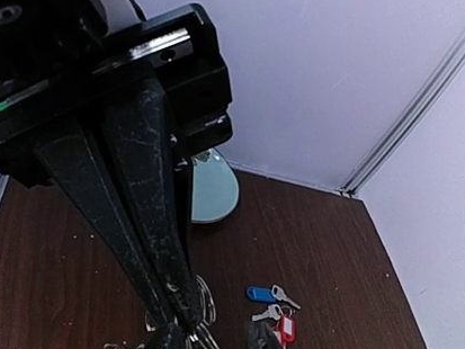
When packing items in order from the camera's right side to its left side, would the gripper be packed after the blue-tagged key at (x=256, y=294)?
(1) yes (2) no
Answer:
(1) yes
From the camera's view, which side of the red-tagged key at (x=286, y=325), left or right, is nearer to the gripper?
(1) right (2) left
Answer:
(2) left
